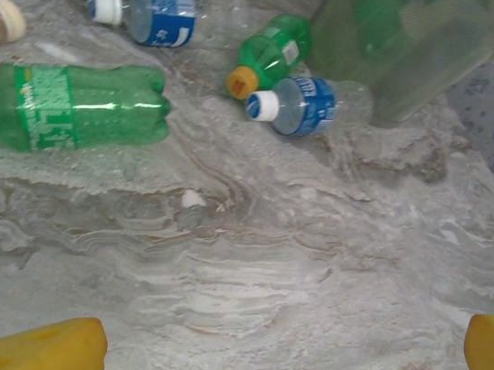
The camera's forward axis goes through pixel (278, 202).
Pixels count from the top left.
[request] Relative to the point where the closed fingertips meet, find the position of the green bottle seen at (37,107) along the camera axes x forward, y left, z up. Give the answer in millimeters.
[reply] [138, 158, 96]
